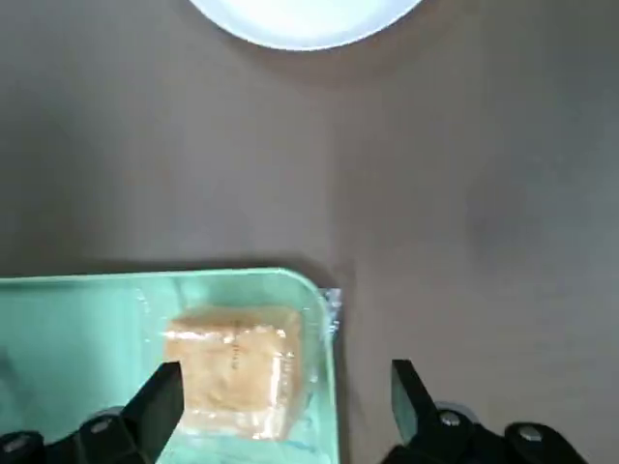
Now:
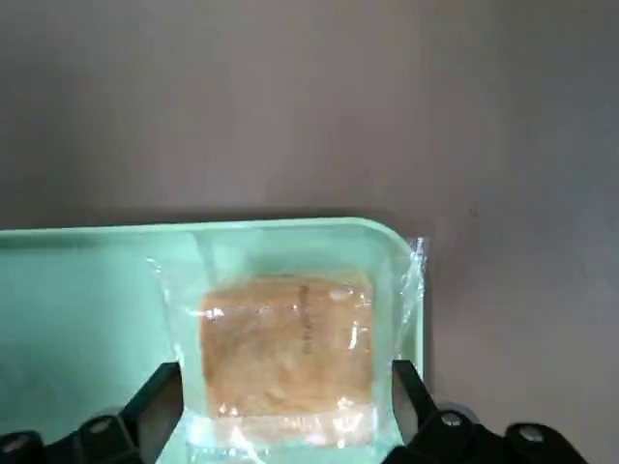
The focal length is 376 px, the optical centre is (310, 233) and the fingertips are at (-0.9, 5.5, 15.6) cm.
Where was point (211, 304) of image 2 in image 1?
[174, 329]
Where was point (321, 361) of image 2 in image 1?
[247, 374]
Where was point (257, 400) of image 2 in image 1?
[202, 400]
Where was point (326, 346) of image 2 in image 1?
[251, 364]
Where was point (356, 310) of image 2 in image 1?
[273, 340]
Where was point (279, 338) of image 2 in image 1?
[219, 356]
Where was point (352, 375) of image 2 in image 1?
[268, 386]
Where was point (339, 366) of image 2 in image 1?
[259, 379]
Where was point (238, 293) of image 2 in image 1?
[193, 322]
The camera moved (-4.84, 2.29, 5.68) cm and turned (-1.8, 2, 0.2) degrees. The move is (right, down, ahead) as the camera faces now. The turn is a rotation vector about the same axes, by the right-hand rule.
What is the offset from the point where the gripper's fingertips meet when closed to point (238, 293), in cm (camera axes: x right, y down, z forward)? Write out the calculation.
In image 1: (193, 322)
Lens distortion: small
Without the rotation = (193, 322) rotated by (1.8, -2, -0.2) degrees = (180, 311)
Parallax in x = 180 - 238 = -58 px
Pixels from centre = 180 - 310 = -130 px
Depth = (focal length · move right - pixels from centre · move ahead) / parallax = (376 · (-4.84) - (-130) · 5.68) / (-58) = (-1819.84 - (-738.4)) / (-58) = -1081.44 / (-58) = 18.6 cm
Right of the camera = (x - centre x) · depth / focal length = (238 - 310) · 18.6 / 376 = -3.6 cm
Down from the camera = (y - centre y) · depth / focal length = (293 - 233) · 18.6 / 376 = 3.0 cm
Offset = (right, down, depth) - fingertips = (-3.6, 3.0, 18.6) - (-0.9, 5.5, 15.6) = (-2.7, -2.5, 3.0) cm
If I closed now, would that point be between the fingertips? no
